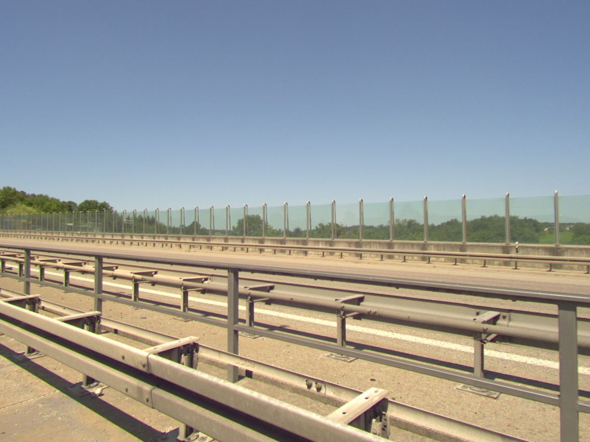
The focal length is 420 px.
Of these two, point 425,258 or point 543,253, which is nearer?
point 543,253

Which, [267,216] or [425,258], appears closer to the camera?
[425,258]

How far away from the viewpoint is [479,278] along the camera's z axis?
1616 cm

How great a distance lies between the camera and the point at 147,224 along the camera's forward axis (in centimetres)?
4050

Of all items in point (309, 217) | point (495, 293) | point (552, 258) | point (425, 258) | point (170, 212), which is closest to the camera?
point (495, 293)

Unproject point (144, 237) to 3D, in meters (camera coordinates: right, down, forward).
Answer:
(-14.88, 1.64, 40.15)

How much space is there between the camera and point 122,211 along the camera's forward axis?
42.9 meters

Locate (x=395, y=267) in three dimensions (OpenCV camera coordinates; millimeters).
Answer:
(5041, 2296, 21649)

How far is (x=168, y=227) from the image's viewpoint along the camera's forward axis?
38.0 meters

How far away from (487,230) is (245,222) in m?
16.9

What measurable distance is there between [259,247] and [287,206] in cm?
345

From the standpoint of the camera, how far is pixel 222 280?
506 inches

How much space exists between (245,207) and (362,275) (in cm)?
1787

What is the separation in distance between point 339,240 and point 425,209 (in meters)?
5.79

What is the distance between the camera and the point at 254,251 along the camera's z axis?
102 feet

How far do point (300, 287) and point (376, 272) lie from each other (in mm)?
7138

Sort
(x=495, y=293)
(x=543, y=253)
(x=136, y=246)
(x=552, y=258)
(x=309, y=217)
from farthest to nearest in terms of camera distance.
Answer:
(x=136, y=246) → (x=309, y=217) → (x=543, y=253) → (x=552, y=258) → (x=495, y=293)

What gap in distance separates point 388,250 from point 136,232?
27708mm

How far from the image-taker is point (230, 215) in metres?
33.5

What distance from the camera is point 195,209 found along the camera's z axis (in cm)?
3569

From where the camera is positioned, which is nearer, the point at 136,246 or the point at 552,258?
the point at 552,258

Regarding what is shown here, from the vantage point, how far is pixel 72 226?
50.1m

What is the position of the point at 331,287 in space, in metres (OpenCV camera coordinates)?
(0.99, 1.78, 11.72)
